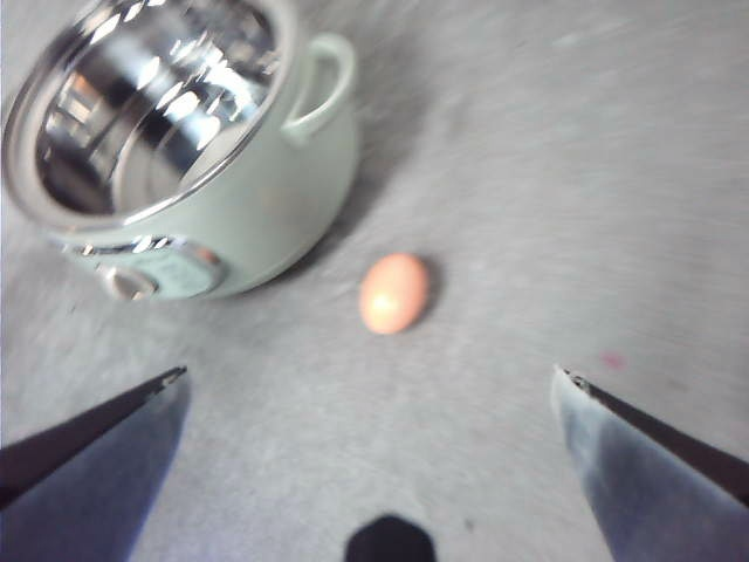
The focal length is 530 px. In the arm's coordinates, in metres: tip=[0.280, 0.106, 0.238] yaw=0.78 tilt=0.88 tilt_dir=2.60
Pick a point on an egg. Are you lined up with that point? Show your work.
Egg: pixel (393, 293)
Spot straight below the gripper: (482, 482)
Offset right in the picture ~ -0.046 m
Offset up in the picture ~ 0.114 m
Picture right, in the arm's axes = (cos(yaw), sin(yaw)) = (cos(0.78), sin(0.78)) = (0.711, 0.703)
Picture up, in the arm's axes = (-sin(yaw), cos(yaw)) = (-0.703, 0.711)
Move = offset right * picture right + offset up * picture up = -0.046 * (0.711, 0.703) + 0.114 * (-0.703, 0.711) = (-0.113, 0.049) m
Target = tip + move = (0.280, 0.106) + (-0.113, 0.049) = (0.167, 0.155) m
Length of the move = sqrt((-0.113)**2 + 0.049**2) = 0.123 m
Lined up (within 0.02 m)? 0.123 >= 0.02, so no
